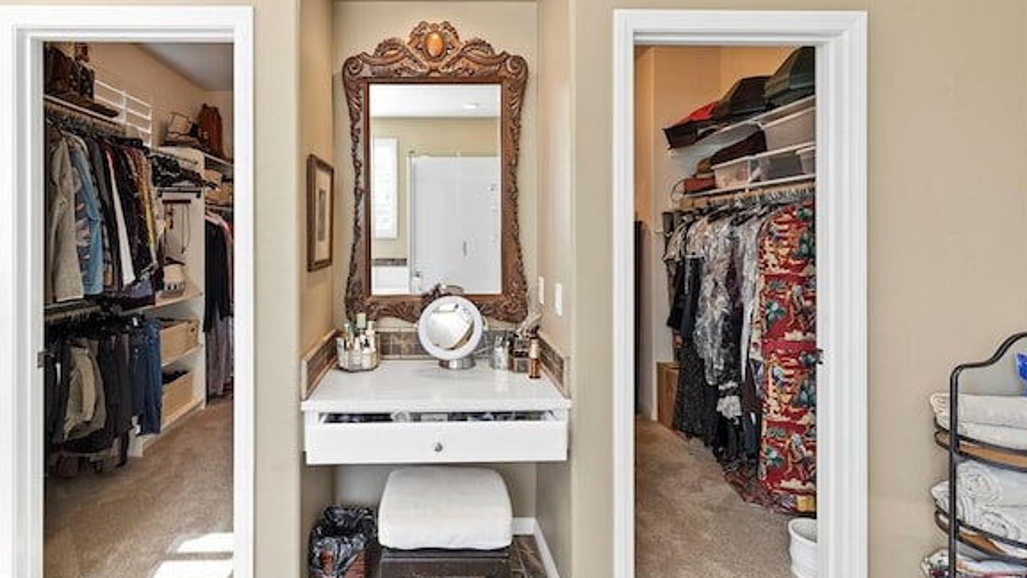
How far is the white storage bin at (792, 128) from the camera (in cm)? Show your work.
Opposite edges: (764, 135), (816, 123)
Actual size: about 24.7 cm
Apparent size = sqrt((816 - 764)^2 + (135 - 123)^2) = 53 px
Focal length: about 620 px
Depth = focal length * actual size / apparent size = 620 * 24.7 / 53 = 288.9 cm
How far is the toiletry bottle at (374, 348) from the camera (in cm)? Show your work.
Opposite edges: (371, 321), (375, 369)
Actual size: about 19.2 cm
Apparent size = sqrt((375 - 371)^2 + (369 - 321)^2) = 48 px
Depth = focal length * actual size / apparent size = 620 * 19.2 / 48 = 248.0 cm
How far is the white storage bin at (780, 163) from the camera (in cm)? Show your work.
Opposite edges: (757, 176), (812, 168)
Actual size: about 26.8 cm
Apparent size = sqrt((812 - 757)^2 + (176 - 168)^2) = 56 px
Depth = focal length * actual size / apparent size = 620 * 26.8 / 56 = 296.7 cm
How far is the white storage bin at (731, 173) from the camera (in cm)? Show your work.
Opposite edges: (713, 174), (752, 174)
Actual size: about 21.2 cm
Apparent size = 752 - 713 = 39 px
Depth = focal length * actual size / apparent size = 620 * 21.2 / 39 = 337.0 cm
